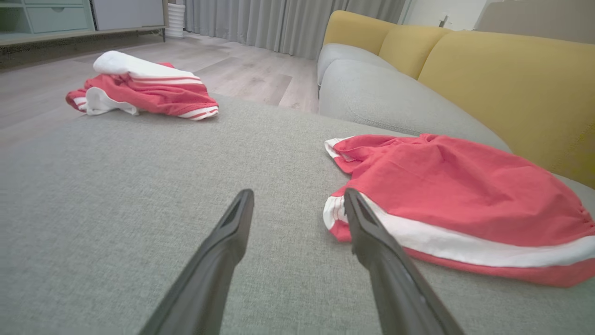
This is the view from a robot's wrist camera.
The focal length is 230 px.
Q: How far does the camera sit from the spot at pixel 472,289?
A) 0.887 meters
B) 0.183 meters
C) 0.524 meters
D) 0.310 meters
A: B) 0.183 meters
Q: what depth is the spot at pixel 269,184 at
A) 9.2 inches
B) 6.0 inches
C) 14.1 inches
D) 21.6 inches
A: A) 9.2 inches
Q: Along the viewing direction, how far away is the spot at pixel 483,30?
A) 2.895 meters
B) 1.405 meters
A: B) 1.405 meters
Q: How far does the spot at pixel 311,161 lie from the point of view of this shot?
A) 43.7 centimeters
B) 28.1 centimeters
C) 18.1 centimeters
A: B) 28.1 centimeters
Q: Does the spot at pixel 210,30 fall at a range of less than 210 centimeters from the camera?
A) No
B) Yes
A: A) No
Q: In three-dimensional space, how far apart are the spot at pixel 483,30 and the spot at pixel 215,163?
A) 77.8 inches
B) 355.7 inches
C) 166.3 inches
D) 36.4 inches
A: A) 77.8 inches
